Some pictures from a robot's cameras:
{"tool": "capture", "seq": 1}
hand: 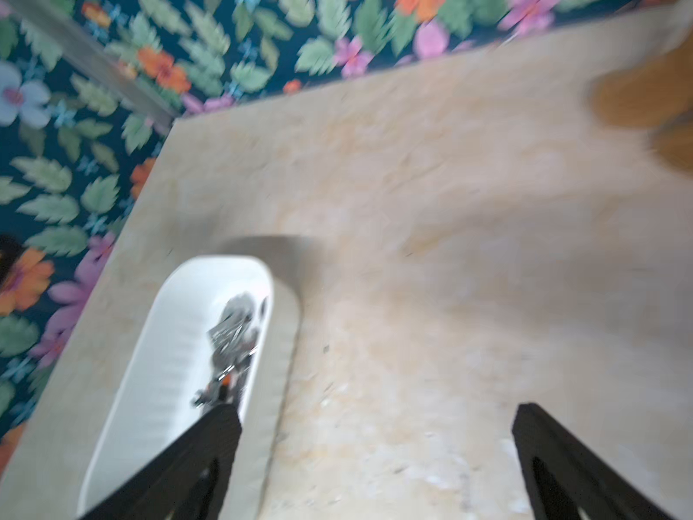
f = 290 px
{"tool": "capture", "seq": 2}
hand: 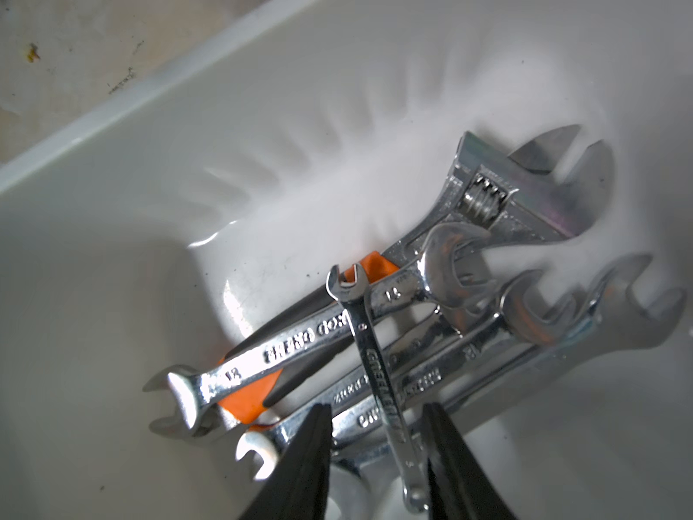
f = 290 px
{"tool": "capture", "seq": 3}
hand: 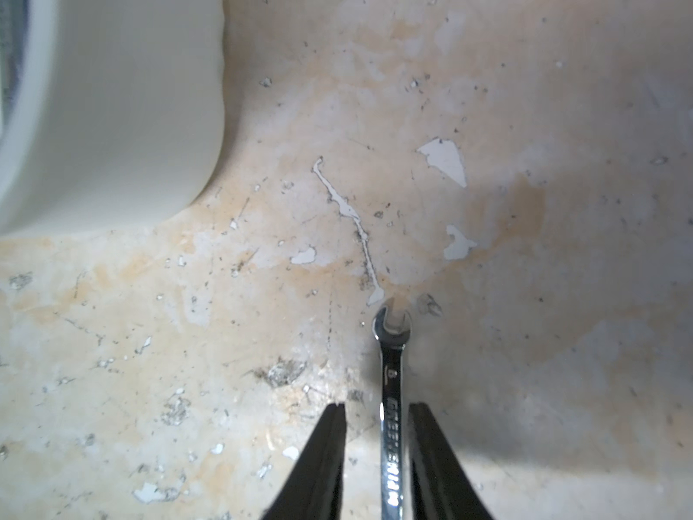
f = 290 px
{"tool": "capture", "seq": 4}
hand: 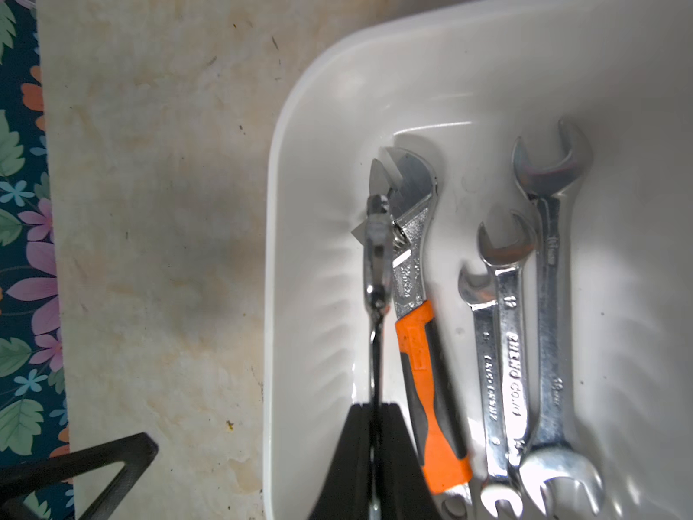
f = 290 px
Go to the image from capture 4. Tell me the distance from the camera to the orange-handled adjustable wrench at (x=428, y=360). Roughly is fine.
16 centimeters.
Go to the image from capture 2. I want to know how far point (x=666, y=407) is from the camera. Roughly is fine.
11 centimeters.
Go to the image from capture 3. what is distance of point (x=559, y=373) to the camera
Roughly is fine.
10 centimeters.
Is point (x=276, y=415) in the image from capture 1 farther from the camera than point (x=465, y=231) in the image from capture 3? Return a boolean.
True
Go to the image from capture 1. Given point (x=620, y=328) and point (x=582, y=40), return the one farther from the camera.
Point (x=582, y=40).
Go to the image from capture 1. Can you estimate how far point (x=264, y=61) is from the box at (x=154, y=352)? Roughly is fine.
42 centimeters.
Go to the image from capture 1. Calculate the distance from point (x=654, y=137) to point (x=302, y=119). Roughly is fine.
40 centimeters.
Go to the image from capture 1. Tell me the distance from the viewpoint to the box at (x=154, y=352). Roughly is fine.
33 centimeters.
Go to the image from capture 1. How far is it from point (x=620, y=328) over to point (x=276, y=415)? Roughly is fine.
29 centimeters.
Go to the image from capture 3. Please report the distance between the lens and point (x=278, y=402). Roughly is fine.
12 centimeters.
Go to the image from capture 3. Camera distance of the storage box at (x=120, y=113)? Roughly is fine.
7 centimeters.
